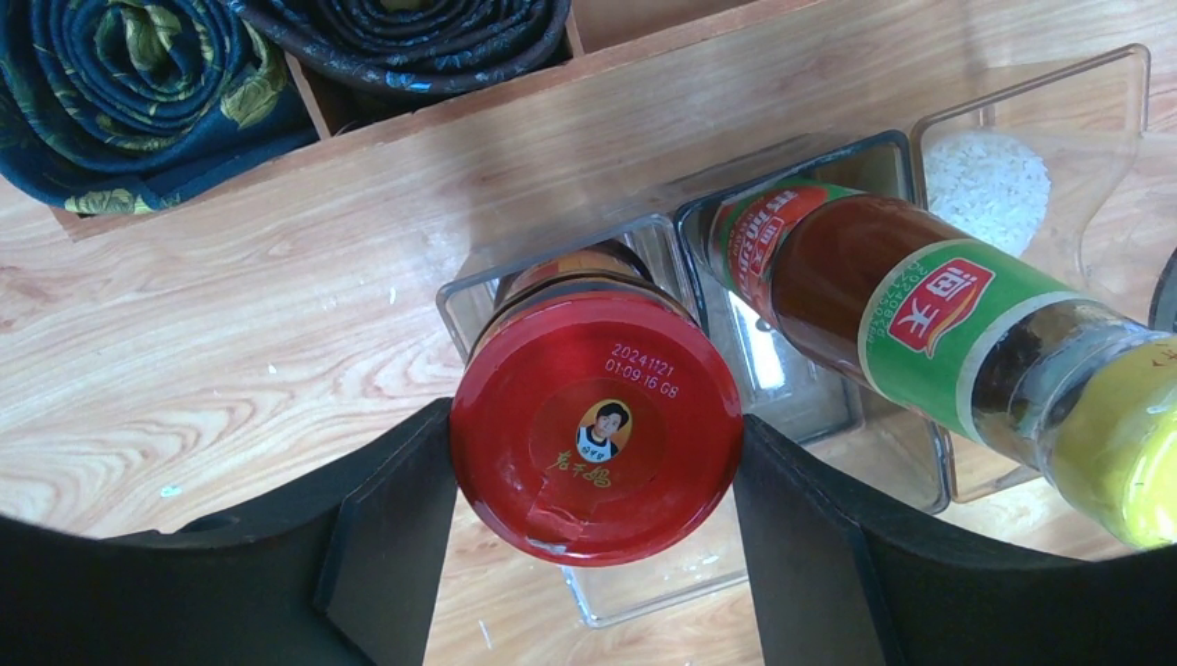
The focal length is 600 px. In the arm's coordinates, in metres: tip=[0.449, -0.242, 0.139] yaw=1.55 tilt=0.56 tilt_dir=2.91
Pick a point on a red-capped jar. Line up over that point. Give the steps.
Red-capped jar: pixel (598, 419)
Where the gripper would land: (596, 413)
Offset right in the image ≈ -0.002 m
Offset up in the image ≈ 0.010 m
Image right, in the arm's axes = (cos(yaw), sin(yaw)) = (cos(1.55), sin(1.55)) = (0.021, 1.000)
Image up, in the arm's axes = (-sin(yaw), cos(yaw)) = (-1.000, 0.021)
Move = offset right × image right + offset up × image up = -0.002 × (0.021, 1.000) + 0.010 × (-1.000, 0.021) = (-0.010, -0.002) m
New position = tip + move = (0.449, -0.242) + (-0.010, -0.002) = (0.439, -0.244) m
Distance to move = √((-0.010)² + (-0.002)²) = 0.010 m
Lined up before the move (within 0.02 m)? 0.010 < 0.02, so yes
